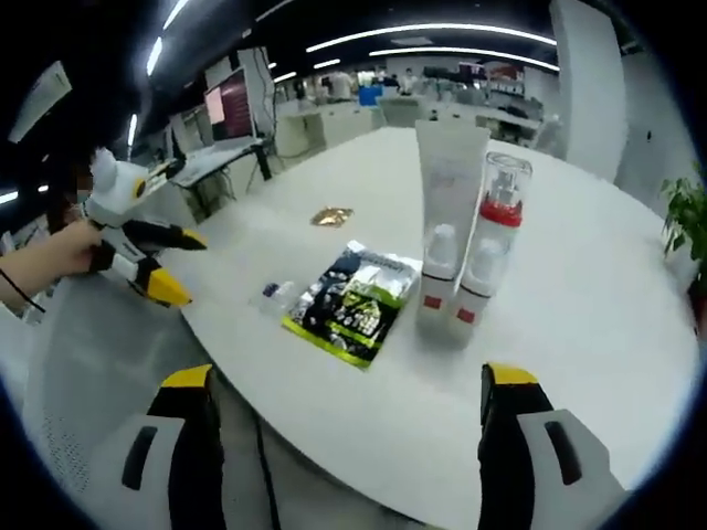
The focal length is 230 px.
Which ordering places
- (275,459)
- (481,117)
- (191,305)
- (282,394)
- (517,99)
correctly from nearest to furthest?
(275,459), (282,394), (191,305), (481,117), (517,99)

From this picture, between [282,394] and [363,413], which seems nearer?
[363,413]

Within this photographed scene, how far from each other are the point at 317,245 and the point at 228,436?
0.300 metres

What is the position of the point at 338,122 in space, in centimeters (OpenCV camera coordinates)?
(-13.7, -175.1, 246.8)

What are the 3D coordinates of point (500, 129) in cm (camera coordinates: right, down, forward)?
(192.1, -173.2, 214.3)

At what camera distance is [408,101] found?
1.585 meters

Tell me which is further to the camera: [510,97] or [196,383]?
[510,97]

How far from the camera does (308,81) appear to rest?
3.754 meters

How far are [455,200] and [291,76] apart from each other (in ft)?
17.793

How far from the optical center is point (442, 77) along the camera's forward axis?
322.8cm

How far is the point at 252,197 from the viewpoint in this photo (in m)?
0.592

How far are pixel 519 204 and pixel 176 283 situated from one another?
32.5 cm

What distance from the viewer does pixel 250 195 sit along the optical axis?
1.985 feet

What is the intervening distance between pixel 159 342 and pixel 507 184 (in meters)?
0.427

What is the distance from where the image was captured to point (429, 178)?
180 millimetres

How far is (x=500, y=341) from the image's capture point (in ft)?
0.661

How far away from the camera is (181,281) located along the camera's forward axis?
1.202ft

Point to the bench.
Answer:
(574, 331)
